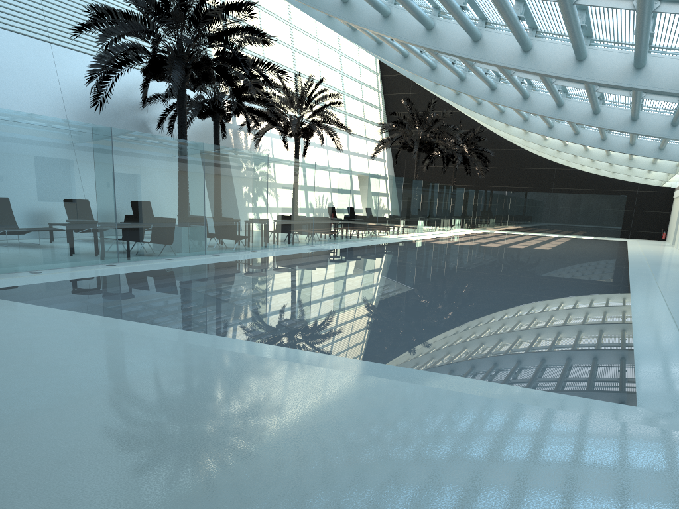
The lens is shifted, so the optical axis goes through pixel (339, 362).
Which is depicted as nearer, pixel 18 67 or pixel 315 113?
pixel 18 67

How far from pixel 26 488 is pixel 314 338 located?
3937 millimetres

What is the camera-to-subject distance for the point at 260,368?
201 inches

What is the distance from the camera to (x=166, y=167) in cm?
1283

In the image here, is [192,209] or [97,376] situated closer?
[97,376]

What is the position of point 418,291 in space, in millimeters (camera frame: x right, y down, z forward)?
(1430, -1278, 10434)

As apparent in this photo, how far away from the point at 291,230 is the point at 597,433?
15195 millimetres

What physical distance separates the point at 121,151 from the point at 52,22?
968 cm

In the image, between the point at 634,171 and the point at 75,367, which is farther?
the point at 634,171

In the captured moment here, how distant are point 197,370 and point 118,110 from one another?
18345 mm

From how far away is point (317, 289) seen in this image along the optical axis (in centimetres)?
1009

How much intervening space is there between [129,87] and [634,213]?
31.2 m

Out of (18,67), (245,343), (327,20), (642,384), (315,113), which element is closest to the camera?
(642,384)

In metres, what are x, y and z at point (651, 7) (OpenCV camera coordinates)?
(3.75, -4.27, 6.96)

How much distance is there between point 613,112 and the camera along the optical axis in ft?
49.9

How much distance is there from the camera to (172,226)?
1329cm

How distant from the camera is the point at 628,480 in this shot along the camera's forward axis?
3.28 metres

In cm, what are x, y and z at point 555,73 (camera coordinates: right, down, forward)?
(386, -513, 1030)

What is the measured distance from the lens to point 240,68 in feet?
44.5

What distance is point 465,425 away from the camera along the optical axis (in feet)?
13.1

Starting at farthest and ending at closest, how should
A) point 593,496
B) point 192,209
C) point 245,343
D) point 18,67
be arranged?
point 18,67, point 192,209, point 245,343, point 593,496

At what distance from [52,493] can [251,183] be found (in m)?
14.1

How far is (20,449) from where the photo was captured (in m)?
3.30
